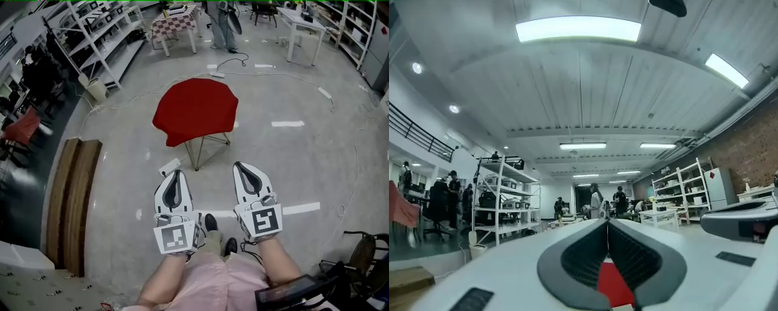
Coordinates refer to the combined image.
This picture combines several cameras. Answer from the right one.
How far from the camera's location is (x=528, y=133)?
304.7cm

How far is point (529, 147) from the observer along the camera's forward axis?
3961 millimetres

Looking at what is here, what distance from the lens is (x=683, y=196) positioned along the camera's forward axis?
3.153m

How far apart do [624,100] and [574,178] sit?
4.592 metres

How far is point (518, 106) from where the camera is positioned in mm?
2303

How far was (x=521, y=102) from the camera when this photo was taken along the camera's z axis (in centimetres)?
221.8

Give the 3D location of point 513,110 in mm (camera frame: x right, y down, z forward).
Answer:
(-1489, -938, 2391)

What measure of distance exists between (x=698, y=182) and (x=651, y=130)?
103.90 inches

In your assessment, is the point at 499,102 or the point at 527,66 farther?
the point at 499,102

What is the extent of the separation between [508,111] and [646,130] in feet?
10.954

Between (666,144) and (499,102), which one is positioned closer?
(499,102)

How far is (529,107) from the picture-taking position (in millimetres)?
2358

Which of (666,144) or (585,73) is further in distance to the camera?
(666,144)

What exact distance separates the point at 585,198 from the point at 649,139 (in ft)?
13.174

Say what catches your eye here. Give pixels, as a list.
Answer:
- red cloth (615,285)

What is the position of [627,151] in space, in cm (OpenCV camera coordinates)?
(168.1, -19.4, 442.4)

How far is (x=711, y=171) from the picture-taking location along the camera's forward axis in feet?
7.044

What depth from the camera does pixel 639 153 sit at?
4709 mm
